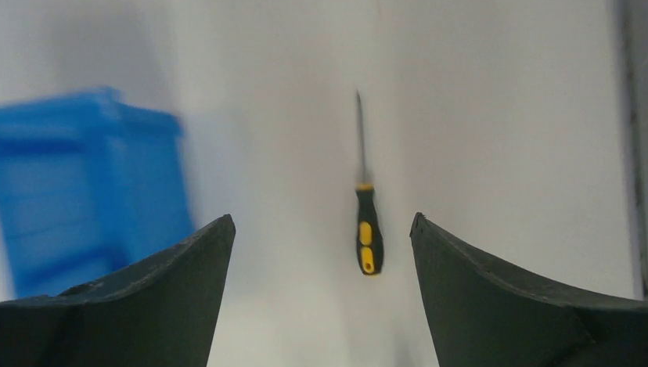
Input: Compute the depth of the spot at pixel <168, 179> in camera coordinates. In centimeters, please. Tell me briefly.
Output: It's 36.7 cm away.
Input: Compute the depth of the spot at pixel <557, 264> in camera coordinates. In centimeters, please. Tell me briefly.
Output: It's 36.5 cm away.
Input: Compute the depth of the spot at pixel <463, 139> in camera coordinates. In centimeters, please. Tell me briefly.
Output: It's 35.8 cm away.
Input: Compute the depth of the spot at pixel <358, 160> in camera coordinates. In centimeters, please. Tell me briefly.
Output: It's 37.5 cm away.
Input: Compute the depth of the spot at pixel <389, 109> in camera coordinates. In centimeters, please. Tell me briefly.
Output: It's 36.3 cm away.
